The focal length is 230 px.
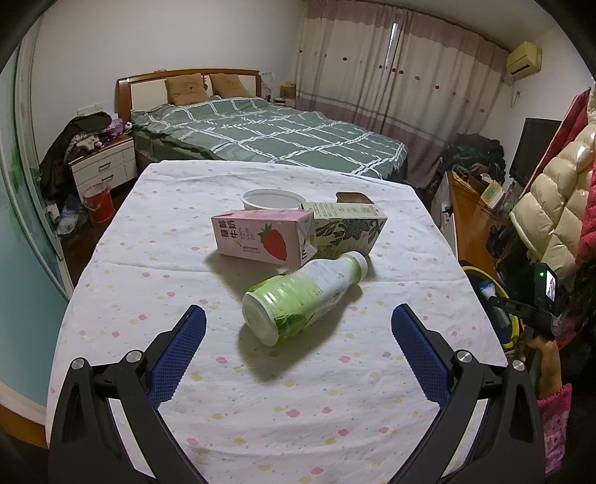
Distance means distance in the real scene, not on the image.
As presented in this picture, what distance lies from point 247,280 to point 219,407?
0.150 metres

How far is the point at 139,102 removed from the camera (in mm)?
1449

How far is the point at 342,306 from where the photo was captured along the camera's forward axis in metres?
0.261

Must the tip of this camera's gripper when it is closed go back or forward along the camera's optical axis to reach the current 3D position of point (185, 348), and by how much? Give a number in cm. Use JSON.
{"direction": "back", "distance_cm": 4.4}

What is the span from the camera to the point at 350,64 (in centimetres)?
238.8

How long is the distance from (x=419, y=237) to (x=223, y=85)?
266.8 centimetres

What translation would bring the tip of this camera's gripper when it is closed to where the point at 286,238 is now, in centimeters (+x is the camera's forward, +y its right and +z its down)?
(9.0, -0.9, -4.2)

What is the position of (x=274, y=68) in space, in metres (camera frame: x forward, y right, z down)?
(2.651, -0.314, -2.632)

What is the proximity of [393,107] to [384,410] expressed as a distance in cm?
327.2

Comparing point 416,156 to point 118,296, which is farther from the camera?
point 416,156

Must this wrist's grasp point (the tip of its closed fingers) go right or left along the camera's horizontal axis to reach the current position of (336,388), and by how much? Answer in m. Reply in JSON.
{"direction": "right", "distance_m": 0.039}

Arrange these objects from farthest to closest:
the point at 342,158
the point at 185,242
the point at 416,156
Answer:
the point at 416,156
the point at 342,158
the point at 185,242

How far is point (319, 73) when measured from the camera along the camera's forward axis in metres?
2.658

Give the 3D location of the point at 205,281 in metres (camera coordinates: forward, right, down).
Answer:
(0.253, -0.106, 0.042)

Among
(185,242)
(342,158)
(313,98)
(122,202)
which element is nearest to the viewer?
(185,242)

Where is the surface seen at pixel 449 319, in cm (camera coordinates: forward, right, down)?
(26.4, 22.2, 10.6)

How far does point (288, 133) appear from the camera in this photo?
1.469m

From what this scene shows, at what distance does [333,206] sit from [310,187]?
19.3 cm

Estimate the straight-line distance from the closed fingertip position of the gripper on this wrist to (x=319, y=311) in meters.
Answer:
0.086

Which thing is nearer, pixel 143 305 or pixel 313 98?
pixel 143 305

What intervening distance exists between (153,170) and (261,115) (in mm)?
1797

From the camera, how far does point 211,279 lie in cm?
25.8

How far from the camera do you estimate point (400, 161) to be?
5.297 ft

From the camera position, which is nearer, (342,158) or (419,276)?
(419,276)

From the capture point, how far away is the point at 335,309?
0.840ft

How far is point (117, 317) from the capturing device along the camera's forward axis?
18.8cm

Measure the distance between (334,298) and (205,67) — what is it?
2843 mm
